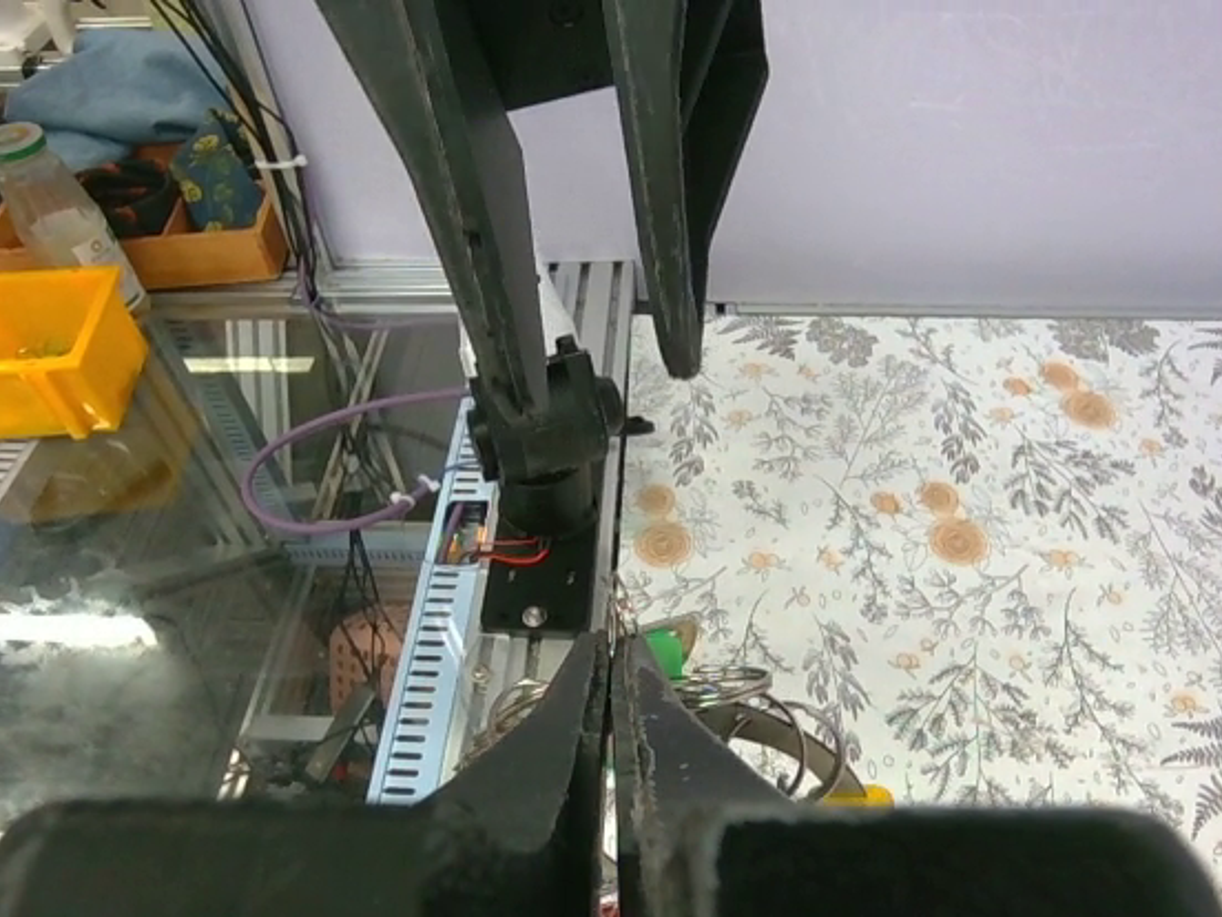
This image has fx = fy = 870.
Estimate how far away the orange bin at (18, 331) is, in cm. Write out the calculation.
Real size ≈ 13.3 cm
Opposite edges: (19, 274), (28, 435)
Size in the image = √((28 - 19)² + (435 - 274)²) = 161 px
Depth = focal length × real size / size in the image = 870 × 13.3 / 161 = 71.9 cm
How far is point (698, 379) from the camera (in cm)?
70.2
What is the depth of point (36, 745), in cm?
52.3
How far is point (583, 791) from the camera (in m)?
0.082
